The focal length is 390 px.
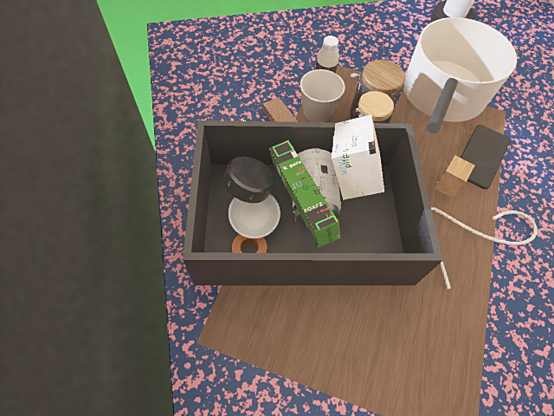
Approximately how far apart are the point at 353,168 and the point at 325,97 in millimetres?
335

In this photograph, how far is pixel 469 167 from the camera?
0.732 meters

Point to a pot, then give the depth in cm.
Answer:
(460, 59), 93.5 cm

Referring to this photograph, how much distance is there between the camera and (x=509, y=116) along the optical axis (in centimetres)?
87.9

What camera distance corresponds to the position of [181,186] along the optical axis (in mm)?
759

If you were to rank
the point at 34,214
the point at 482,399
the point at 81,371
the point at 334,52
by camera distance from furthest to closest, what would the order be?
the point at 334,52 > the point at 482,399 > the point at 81,371 > the point at 34,214

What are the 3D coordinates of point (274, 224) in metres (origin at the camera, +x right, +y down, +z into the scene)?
(-0.004, 0.028, 0.685)

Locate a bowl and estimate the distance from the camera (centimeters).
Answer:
[254, 217], 70.1 centimeters

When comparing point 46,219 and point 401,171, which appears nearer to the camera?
point 46,219

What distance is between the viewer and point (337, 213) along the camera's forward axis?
0.667 meters

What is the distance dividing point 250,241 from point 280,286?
3.79 inches

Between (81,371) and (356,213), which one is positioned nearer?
(81,371)

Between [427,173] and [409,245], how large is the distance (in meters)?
0.194

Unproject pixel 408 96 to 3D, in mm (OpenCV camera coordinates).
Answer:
(299, -254, 891)

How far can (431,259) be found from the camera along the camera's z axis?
1.884 feet

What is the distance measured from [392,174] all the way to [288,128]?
0.232m

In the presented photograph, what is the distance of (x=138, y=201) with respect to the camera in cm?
102.3

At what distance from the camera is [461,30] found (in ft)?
2.887

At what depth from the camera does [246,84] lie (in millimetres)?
897

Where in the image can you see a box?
(357, 158)
